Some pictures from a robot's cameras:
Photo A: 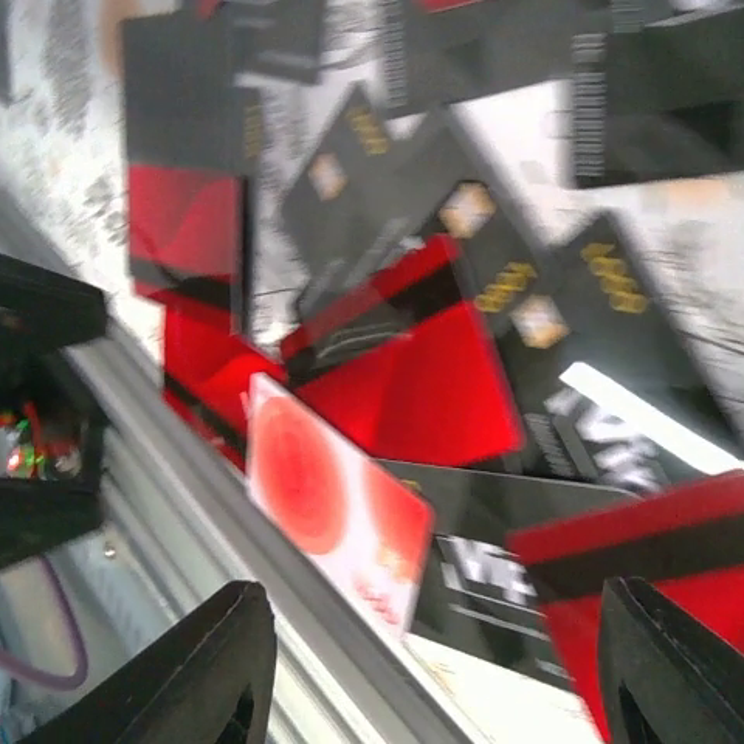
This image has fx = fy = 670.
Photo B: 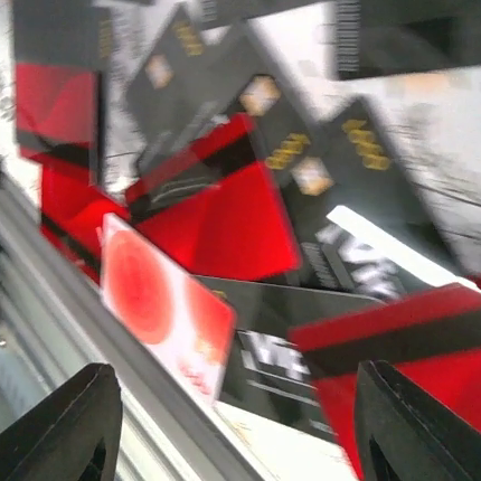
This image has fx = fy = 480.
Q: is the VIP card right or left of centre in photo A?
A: right
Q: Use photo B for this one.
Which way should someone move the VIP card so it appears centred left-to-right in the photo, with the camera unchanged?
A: left
